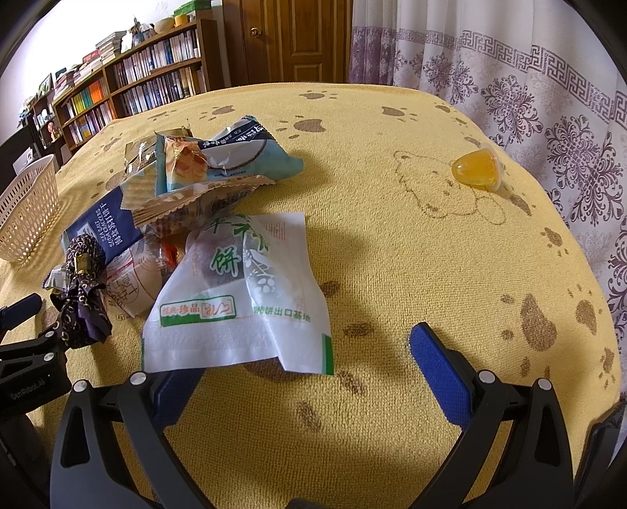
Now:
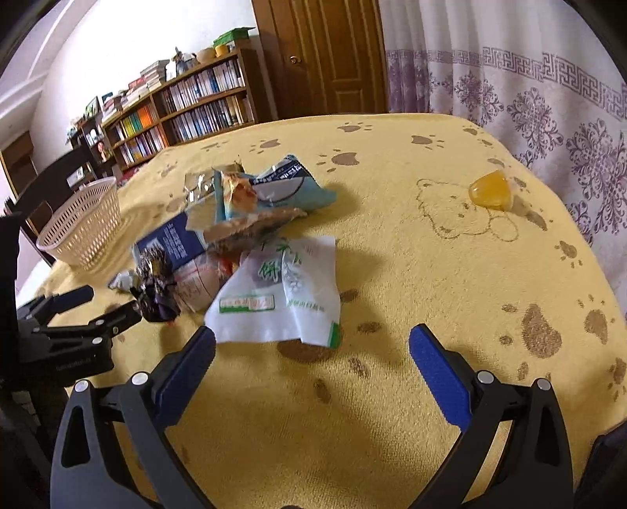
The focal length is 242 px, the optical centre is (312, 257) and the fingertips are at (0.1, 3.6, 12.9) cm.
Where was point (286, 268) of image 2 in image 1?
[250, 258]
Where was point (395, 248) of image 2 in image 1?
[379, 229]
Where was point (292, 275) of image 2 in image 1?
[259, 268]
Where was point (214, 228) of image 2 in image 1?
[152, 204]
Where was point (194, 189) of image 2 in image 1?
[134, 160]
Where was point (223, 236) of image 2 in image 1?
[162, 213]
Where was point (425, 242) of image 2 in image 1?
[412, 223]
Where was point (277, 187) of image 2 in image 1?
[232, 151]
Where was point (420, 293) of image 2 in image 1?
[414, 284]
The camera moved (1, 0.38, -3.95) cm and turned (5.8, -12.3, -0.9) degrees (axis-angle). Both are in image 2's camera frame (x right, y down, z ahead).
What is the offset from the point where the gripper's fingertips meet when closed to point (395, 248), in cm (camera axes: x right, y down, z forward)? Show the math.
Match in image 1: (379, 229)
Lens distortion: small
With the camera's turn undone = (379, 229) rotated by (-5.8, 12.3, 0.9) degrees = (439, 254)
Disparity in x = 439 - 395 = 44 px
Pixels from centre = 439 - 312 = 127 px
Depth = (focal length * move right - pixels from centre * move ahead) / disparity = (242 * 1 - 127 * (-3.95)) / 44 = (242 - (-501.65)) / 44 = 743.65 / 44 = 16.9 cm
Right of the camera: about 6.1 cm
Down from the camera: about -0.6 cm
From the fingertips = (right, down, depth) - fingertips = (6.1, -0.6, 16.9) - (0.1, 3.6, 12.9) = (6.0, -4.2, 4.0) cm
If I closed now, would that point be between the fingertips? no
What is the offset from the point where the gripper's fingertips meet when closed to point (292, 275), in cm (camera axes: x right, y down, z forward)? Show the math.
Match in image 1: (259, 268)
Lens distortion: small
With the camera's turn undone = (259, 268) rotated by (-5.8, 12.3, 0.9) degrees = (311, 292)
Disparity in x = 311 - 292 = 19 px
Pixels from centre = 311 - 312 = -1 px
Depth = (focal length * move right - pixels from centre * move ahead) / disparity = (242 * 1 - (-1) * (-3.95)) / 19 = (242 - 3.95) / 19 = 238.05 / 19 = 12.5 cm
Right of the camera = (x - centre x) * depth / focal length = (292 - 312) * 12.5 / 242 = -1.0 cm
Down from the camera = (y - centre y) * depth / focal length = (275 - 257) * 12.5 / 242 = 0.9 cm
From the fingertips = (right, down, depth) - fingertips = (-1.0, 0.9, 12.5) - (0.1, 3.6, 12.9) = (-1.1, -2.7, -0.4) cm
If I closed now, would that point be between the fingertips? no
